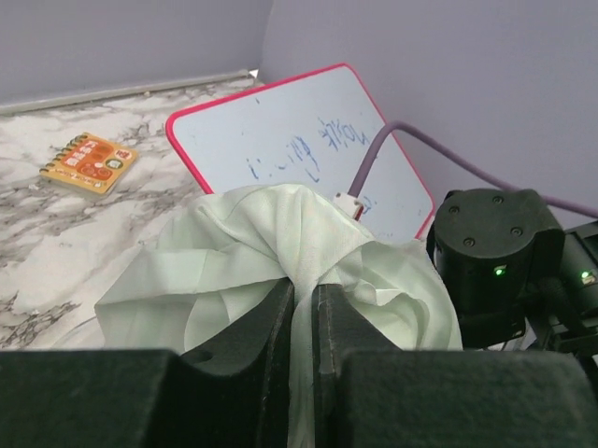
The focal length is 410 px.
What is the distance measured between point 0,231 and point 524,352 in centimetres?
55.1

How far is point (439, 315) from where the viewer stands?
15.6 cm

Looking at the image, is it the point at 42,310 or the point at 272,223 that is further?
the point at 42,310

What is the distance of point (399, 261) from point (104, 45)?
0.690 meters

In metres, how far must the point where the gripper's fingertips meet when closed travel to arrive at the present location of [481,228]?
0.128

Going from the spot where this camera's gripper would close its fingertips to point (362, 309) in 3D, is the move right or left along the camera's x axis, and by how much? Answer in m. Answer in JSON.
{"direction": "right", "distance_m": 0.019}

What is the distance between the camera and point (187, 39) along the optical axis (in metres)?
0.770

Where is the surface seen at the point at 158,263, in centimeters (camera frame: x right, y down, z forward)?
(-4.8, 1.4, 14.3)

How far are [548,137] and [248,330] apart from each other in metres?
0.677

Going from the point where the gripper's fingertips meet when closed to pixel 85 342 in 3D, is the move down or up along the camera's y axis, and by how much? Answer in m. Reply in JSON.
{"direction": "down", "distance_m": 0.095}

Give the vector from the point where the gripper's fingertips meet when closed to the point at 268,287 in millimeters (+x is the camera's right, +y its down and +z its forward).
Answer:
(-13, 1, -12)

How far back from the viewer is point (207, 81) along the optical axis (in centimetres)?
83.5

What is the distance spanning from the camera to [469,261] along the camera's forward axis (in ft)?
0.715

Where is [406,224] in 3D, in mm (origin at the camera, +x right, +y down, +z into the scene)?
(169, 1, 621)

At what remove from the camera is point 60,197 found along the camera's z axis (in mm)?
520

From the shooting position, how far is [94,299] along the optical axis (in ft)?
1.439

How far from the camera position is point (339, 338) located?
84 mm

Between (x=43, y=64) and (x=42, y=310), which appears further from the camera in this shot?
(x=43, y=64)

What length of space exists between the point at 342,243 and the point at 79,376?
0.108 metres

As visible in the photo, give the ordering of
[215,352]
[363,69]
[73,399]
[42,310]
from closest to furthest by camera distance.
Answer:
[73,399], [215,352], [42,310], [363,69]

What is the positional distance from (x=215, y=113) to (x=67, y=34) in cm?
35.3

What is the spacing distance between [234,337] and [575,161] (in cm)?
68.6

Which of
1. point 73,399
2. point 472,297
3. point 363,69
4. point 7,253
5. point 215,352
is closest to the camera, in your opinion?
point 73,399

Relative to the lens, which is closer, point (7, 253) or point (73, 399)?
point (73, 399)

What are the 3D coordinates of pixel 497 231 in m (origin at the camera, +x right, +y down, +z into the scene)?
(0.112, 0.004, 0.221)

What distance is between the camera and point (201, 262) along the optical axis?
5.65 inches

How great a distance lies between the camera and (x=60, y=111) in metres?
0.635
